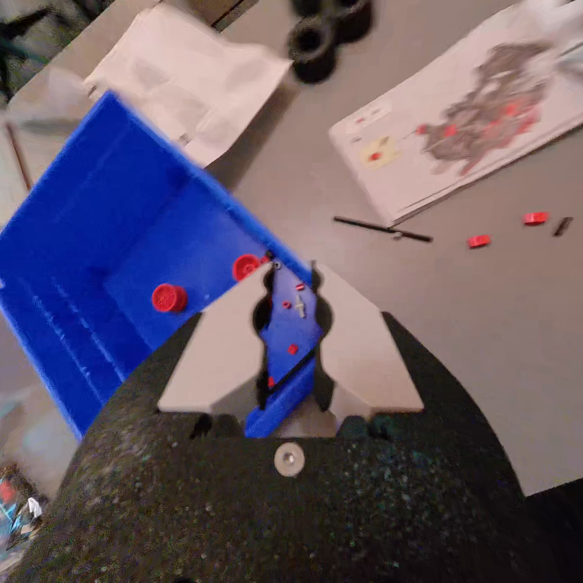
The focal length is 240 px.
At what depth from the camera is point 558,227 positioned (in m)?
0.21

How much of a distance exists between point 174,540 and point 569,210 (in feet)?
1.06

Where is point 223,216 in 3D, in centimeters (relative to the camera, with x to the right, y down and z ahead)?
(-8.0, -8.8, 28.5)

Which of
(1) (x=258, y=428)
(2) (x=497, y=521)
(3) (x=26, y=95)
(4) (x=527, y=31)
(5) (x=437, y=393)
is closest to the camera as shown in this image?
(2) (x=497, y=521)

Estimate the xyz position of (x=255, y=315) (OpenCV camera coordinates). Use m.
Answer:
(-0.014, 0.010, 0.098)

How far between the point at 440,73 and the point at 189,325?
1.067ft

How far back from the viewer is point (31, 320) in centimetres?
22.6

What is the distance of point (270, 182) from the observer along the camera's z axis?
0.906 ft

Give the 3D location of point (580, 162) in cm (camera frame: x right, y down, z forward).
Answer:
(24.5, -10.9, 20.7)

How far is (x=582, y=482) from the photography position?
0.20m

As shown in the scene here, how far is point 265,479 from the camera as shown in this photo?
47mm

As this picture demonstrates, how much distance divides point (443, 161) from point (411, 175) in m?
0.03

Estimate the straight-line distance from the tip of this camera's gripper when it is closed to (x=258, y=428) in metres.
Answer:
0.14

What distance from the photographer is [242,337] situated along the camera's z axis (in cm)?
8.4

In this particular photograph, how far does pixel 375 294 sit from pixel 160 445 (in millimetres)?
217

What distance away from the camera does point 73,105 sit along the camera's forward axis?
0.36 metres

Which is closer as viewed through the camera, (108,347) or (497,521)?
(497,521)

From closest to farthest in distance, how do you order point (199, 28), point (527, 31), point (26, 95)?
point (527, 31)
point (199, 28)
point (26, 95)

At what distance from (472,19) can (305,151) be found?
0.20 m

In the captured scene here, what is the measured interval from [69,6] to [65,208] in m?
2.37

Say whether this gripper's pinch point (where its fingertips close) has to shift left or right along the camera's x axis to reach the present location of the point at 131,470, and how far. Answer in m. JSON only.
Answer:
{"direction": "left", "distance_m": 0.033}

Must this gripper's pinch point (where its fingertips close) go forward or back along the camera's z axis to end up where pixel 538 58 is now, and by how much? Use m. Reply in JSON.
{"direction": "forward", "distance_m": 0.060}

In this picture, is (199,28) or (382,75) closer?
(382,75)

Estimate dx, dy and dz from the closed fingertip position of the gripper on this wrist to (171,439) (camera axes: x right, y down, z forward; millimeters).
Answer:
(-28, 49, -96)

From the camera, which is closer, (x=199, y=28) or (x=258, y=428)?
(x=258, y=428)

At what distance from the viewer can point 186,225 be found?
0.30 m

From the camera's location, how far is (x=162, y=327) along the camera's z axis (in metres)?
0.29
